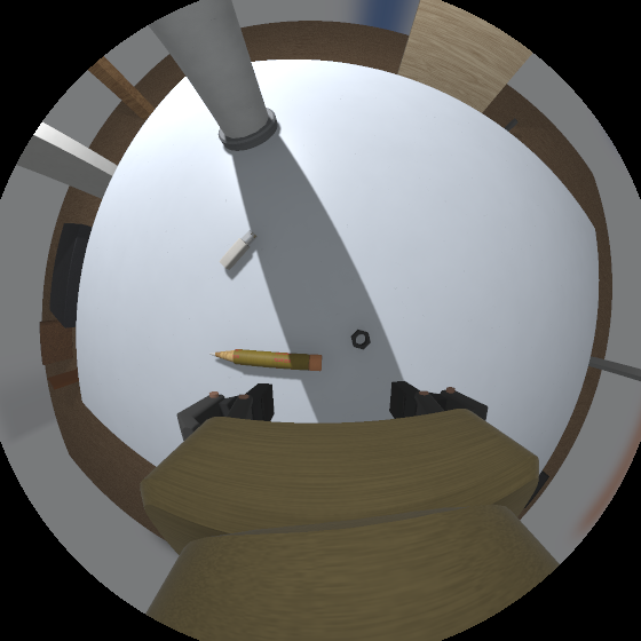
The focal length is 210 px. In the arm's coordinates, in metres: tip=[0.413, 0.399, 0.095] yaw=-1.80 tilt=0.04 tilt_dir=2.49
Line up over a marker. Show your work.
Marker: pixel (271, 359)
Spot straight below the gripper: (329, 350)
Error right in the picture ~ -0.062 m
Error up in the picture ~ -0.006 m
Picture right, in the arm's axes = (cos(yaw), sin(yaw)) = (cos(-1.80), sin(-1.80)) = (-0.227, -0.974)
Picture up, in the arm's axes = (-sin(yaw), cos(yaw)) = (0.974, -0.227)
Move = error right * picture right + error up * picture up = -0.062 * (-0.227, -0.974) + (-0.006) * (0.974, -0.227) = (0.008, 0.062) m
Target = tip + move = (0.413, 0.399) + (0.008, 0.062) = (0.421, 0.461) m
Length of the move = sqrt(0.008**2 + 0.062**2) = 0.063 m
Already lined up (within 0.02 m)? 0.063 >= 0.02, so no
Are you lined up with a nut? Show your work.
Nut: pixel (362, 345)
Spot straight below the gripper: (329, 350)
Error right in the picture ~ 0.037 m
Error up in the picture ~ 0.008 m
Picture right, in the arm's axes = (cos(yaw), sin(yaw)) = (cos(-1.80), sin(-1.80)) = (-0.227, -0.974)
Picture up, in the arm's axes = (-sin(yaw), cos(yaw)) = (0.974, -0.227)
Move = error right * picture right + error up * picture up = 0.037 * (-0.227, -0.974) + 0.008 * (0.974, -0.227) = (-0.001, -0.038) m
Target = tip + move = (0.413, 0.399) + (-0.001, -0.038) = (0.412, 0.361) m
Length of the move = sqrt((-0.001)**2 + (-0.038)**2) = 0.038 m
Lined up (within 0.02 m)? 0.038 >= 0.02, so no
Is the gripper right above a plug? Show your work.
Plug: pixel (237, 250)
Spot straight below the gripper: (329, 350)
Error right in the picture ~ -0.102 m
Error up in the picture ~ 0.118 m
Picture right, in the arm's axes = (cos(yaw), sin(yaw)) = (cos(-1.80), sin(-1.80)) = (-0.227, -0.974)
Picture up, in the arm's axes = (-sin(yaw), cos(yaw)) = (0.974, -0.227)
Move = error right * picture right + error up * picture up = -0.102 * (-0.227, -0.974) + 0.118 * (0.974, -0.227) = (0.138, 0.073) m
Target = tip + move = (0.413, 0.399) + (0.138, 0.073) = (0.551, 0.472) m
Length of the move = sqrt(0.138**2 + 0.073**2) = 0.156 m
Lined up (within 0.02 m)? 0.156 >= 0.02, so no
